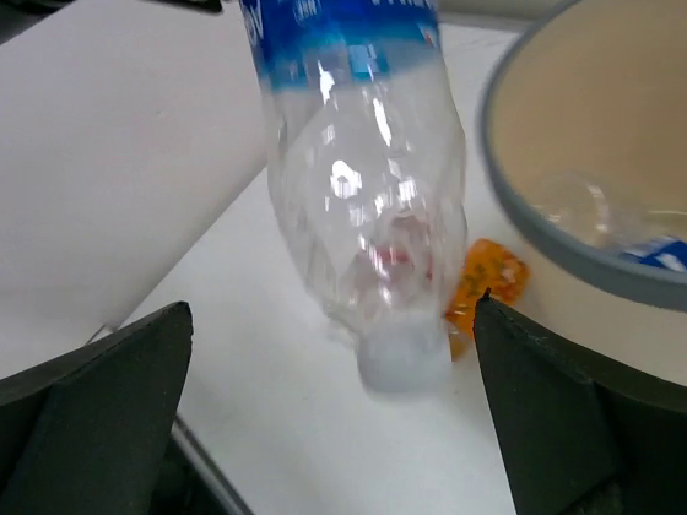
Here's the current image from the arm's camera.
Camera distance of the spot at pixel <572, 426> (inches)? 3.3
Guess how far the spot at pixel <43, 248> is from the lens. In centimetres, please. 62.1
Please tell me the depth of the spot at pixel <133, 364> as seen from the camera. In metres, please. 0.110
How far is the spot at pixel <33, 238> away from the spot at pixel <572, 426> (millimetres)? 681
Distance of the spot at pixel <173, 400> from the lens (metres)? 0.134
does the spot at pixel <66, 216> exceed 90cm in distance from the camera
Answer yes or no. no
